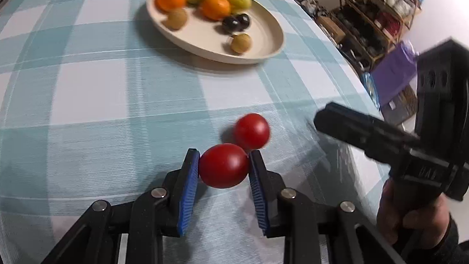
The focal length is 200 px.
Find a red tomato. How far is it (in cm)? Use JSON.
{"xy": [224, 164], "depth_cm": 11.4}
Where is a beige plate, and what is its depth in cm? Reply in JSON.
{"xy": [201, 37], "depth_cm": 27.4}
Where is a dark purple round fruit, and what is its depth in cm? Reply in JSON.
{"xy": [244, 19], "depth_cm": 30.0}
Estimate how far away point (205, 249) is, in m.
0.132
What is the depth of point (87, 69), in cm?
18.7
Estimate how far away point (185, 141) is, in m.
0.184
